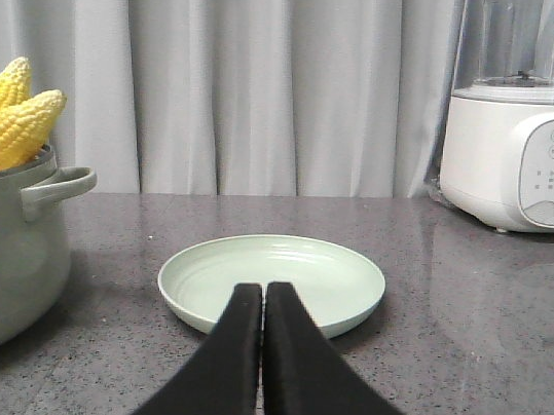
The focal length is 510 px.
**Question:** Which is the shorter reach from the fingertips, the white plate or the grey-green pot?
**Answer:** The grey-green pot.

